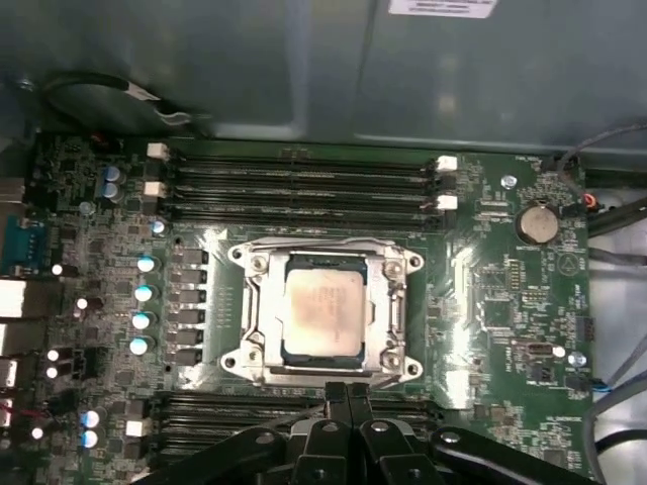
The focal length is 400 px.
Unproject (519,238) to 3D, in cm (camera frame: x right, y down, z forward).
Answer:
(10.8, -0.4, 21.7)

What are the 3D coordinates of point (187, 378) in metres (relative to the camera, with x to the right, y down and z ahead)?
(-0.068, 0.067, 0.204)

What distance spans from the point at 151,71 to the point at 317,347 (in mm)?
145

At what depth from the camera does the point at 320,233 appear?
215mm

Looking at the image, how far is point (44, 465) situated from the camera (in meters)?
0.198

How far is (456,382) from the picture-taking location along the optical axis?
0.680ft

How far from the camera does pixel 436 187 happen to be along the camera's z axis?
0.207 meters

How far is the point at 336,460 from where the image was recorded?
0.091 meters

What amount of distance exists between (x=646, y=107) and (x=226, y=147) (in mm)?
198

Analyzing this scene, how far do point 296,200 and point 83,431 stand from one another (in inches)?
6.25

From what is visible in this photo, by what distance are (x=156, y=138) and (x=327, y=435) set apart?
182 mm

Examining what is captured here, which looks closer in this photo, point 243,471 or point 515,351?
point 243,471

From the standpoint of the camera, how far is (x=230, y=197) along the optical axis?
213 mm

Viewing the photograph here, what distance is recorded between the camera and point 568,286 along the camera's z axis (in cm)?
21.5

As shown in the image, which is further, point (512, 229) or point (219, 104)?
point (512, 229)

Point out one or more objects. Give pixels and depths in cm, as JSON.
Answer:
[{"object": "thin grey metal cpu cover", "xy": [388, 303], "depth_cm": 20.5}]

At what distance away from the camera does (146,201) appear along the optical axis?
197 mm
